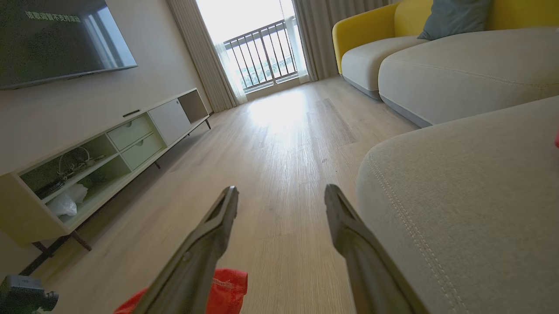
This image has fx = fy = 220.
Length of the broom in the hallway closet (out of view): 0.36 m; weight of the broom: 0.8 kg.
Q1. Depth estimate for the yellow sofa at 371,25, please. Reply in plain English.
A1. I'd say 229.1 cm.

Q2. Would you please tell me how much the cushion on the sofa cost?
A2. I'm sorry, but I can't tell the cushion's price from a photo.

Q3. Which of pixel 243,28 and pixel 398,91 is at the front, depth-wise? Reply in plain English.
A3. That would be pixel 398,91.

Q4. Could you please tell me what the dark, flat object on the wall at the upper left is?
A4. It is a wall-mounted television.

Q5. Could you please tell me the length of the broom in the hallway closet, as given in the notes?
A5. The broom's length is given as 0.36 m.

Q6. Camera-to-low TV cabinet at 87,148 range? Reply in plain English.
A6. It's roughly 129.7 cm from the lens.

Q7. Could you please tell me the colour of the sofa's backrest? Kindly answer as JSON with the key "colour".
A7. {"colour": "yellow"}

